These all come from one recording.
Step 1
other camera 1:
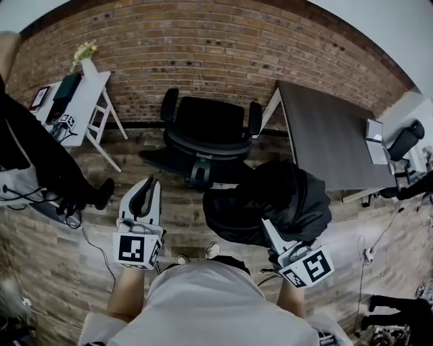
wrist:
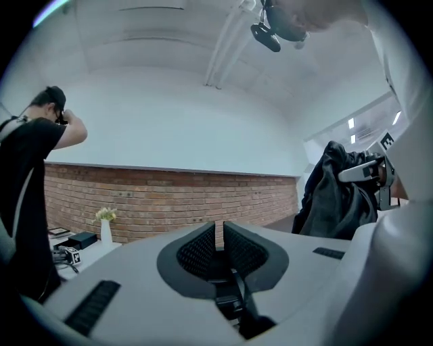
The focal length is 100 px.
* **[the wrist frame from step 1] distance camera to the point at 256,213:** 115.6cm
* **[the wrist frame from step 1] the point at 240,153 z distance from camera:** 115.1cm
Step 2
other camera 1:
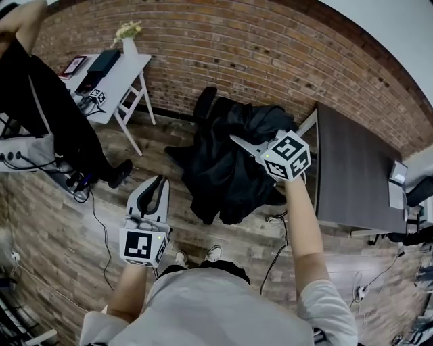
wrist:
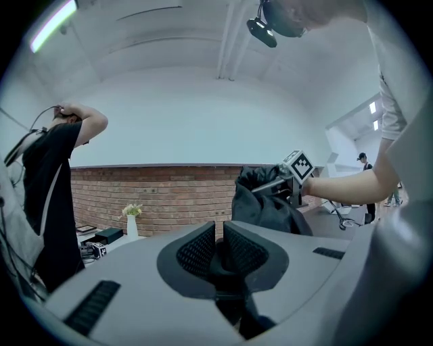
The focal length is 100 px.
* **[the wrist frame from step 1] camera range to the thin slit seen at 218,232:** 94.3cm
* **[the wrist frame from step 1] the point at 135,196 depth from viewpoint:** 75.6cm
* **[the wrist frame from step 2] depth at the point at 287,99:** 142.0cm
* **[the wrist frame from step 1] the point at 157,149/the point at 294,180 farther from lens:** the point at 294,180
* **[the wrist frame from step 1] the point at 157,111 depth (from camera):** 89.1cm
